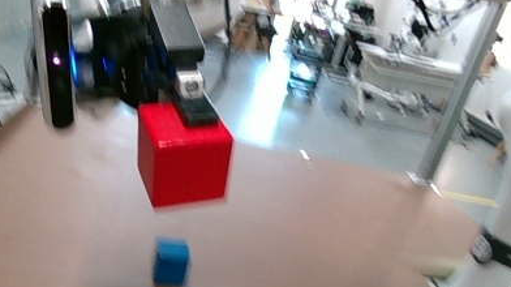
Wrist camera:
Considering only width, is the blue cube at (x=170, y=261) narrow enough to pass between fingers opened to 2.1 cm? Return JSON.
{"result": false}
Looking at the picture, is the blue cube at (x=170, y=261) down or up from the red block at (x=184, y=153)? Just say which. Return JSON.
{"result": "down"}
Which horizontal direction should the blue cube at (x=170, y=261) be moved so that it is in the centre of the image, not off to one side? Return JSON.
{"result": "right"}
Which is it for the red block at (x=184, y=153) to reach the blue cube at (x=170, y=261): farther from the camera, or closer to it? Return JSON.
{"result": "farther"}
